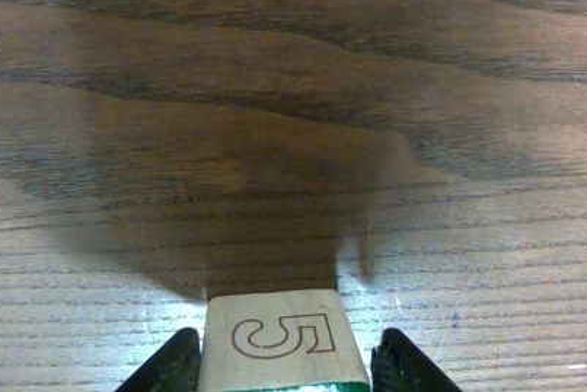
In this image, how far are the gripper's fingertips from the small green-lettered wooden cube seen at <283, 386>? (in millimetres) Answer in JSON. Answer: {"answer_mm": 16}
